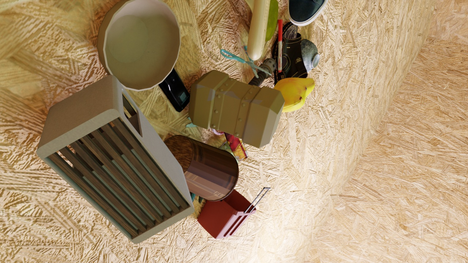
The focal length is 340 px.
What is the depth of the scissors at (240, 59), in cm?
78.4
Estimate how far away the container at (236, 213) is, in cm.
99.3
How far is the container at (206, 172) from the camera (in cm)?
77.5
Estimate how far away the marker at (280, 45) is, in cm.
91.8
